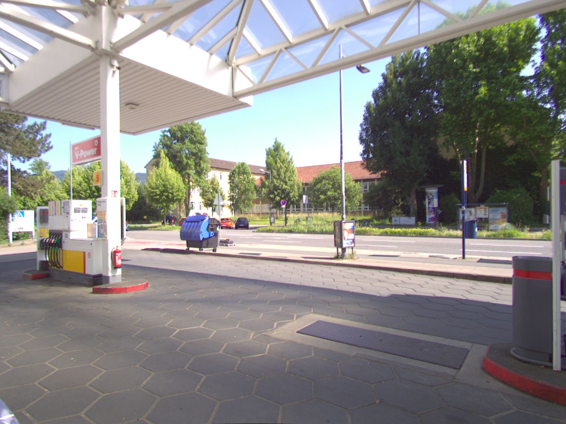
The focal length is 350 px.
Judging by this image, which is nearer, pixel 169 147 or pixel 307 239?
pixel 307 239

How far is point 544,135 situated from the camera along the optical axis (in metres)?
31.0

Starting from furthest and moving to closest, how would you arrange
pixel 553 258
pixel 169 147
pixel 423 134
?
pixel 169 147, pixel 423 134, pixel 553 258

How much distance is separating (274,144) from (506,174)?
3531 centimetres

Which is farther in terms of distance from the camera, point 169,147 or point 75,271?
point 169,147

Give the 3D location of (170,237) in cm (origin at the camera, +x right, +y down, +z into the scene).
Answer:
(-957, 217, 2946)

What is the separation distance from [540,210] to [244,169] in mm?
49047

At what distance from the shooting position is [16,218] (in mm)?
21019

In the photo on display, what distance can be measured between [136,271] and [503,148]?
147 feet

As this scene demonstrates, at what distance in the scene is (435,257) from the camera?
44.4ft

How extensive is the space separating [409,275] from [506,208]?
27.2m

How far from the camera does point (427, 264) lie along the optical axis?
36.6 ft

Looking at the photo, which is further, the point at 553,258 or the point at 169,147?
the point at 169,147

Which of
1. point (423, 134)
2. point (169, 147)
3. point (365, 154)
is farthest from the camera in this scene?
point (169, 147)

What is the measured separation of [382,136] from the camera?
3935 centimetres

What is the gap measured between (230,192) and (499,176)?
46.2m

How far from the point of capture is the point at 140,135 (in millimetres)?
14664

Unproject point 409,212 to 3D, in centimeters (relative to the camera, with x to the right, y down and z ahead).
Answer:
(1576, 0, 4563)

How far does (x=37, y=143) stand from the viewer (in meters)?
28.9

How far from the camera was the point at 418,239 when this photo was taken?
77.5 ft

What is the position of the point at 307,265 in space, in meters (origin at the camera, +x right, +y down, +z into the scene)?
(0.70, 1.52, 10.28)

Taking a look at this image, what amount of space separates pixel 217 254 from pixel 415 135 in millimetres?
32817

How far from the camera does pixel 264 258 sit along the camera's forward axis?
1182cm
